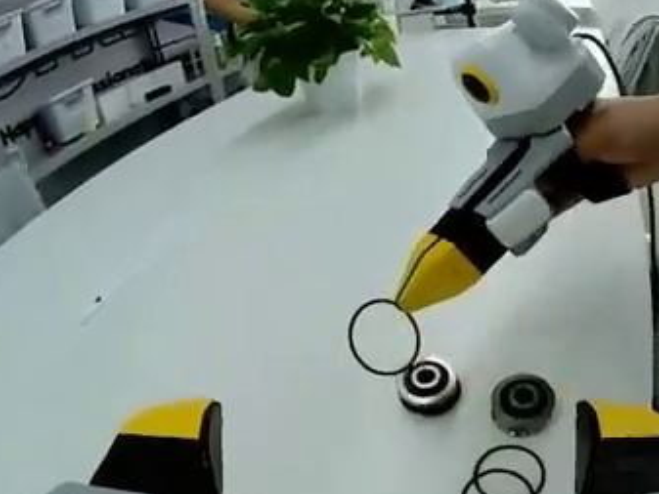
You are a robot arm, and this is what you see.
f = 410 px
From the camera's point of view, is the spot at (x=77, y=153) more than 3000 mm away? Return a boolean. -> False
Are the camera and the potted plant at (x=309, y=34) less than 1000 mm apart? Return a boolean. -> True
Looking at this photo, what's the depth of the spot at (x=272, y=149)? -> 770 mm.
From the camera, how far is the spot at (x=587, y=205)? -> 396 mm.
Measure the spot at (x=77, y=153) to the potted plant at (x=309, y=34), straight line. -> 1620 mm.
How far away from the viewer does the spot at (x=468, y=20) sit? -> 1867 mm.
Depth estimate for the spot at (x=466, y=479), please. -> 215 mm.
